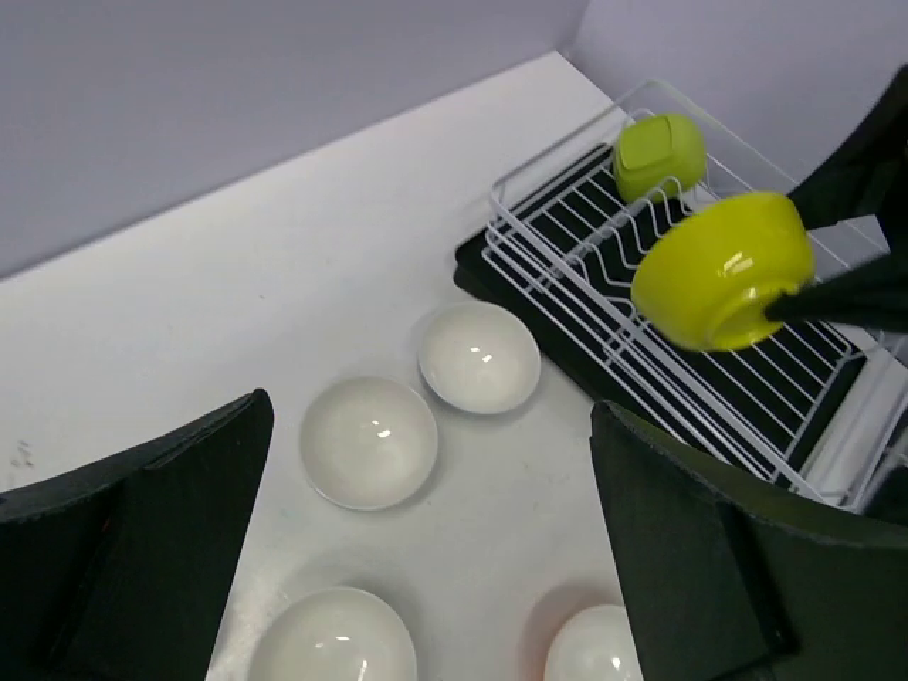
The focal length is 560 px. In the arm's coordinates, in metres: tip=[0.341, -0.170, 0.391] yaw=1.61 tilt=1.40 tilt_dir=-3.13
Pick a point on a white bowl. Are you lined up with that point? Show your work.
White bowl: at (371, 433)
Spot straight below the gripper: (360, 575)
Gap right in the image ≈ -0.002 m
Gap up in the image ≈ 0.117 m
Image right, in the arm's axes = (cos(yaw), sin(yaw)) = (cos(1.61), sin(1.61)) = (-0.039, 0.999)
Image up, in the arm's axes = (-sin(yaw), cos(yaw)) = (-0.999, -0.039)
Move = gap right × image right + gap up × image up = -0.002 × (-0.039, 0.999) + 0.117 × (-0.999, -0.039) = (-0.117, -0.007) m
Goal = tip + move = (0.341, -0.170) + (-0.117, -0.007) = (0.224, -0.177) m
Length of the move = √((-0.117)² + (-0.007)²) = 0.117 m
Lined up (within 0.02 m)? 0.117 ≥ 0.02, so no
